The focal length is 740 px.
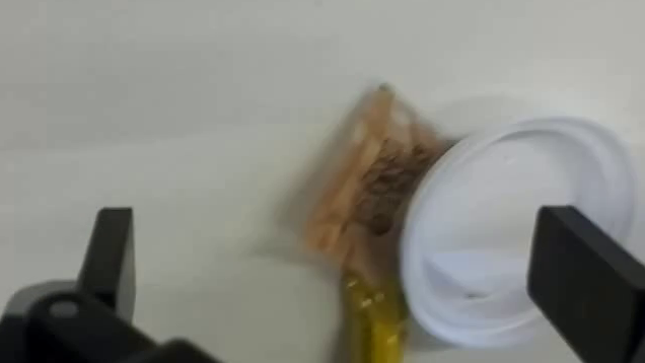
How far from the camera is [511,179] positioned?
29.1 centimetres

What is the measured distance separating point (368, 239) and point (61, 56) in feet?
0.408

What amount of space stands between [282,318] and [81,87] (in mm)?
120

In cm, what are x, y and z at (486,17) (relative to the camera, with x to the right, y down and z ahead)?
(5.6, -5.7, 26.8)

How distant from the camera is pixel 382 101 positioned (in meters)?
0.266

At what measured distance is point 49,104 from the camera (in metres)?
0.236

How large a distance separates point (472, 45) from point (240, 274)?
11.7 centimetres

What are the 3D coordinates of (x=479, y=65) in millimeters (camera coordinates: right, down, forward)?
(54, -42, 275)

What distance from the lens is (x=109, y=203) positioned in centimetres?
25.5

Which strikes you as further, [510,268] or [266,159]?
[510,268]

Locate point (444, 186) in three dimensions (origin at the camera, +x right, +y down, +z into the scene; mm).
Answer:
(42, 1, 275)

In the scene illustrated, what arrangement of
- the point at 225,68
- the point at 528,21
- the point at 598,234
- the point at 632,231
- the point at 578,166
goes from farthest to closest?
the point at 632,231 > the point at 578,166 > the point at 528,21 > the point at 225,68 > the point at 598,234

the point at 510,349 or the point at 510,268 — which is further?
the point at 510,349

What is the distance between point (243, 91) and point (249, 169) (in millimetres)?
29

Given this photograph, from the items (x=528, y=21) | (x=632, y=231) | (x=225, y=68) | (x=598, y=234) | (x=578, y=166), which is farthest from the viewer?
(x=632, y=231)

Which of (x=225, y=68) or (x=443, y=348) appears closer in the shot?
(x=225, y=68)

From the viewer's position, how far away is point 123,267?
128 millimetres

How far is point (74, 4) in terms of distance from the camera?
225 mm

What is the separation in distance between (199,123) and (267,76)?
0.093ft

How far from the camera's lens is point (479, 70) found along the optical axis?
0.276m

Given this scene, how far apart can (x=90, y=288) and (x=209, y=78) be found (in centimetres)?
13.9

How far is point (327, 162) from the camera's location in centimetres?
27.3

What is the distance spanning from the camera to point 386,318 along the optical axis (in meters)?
0.300
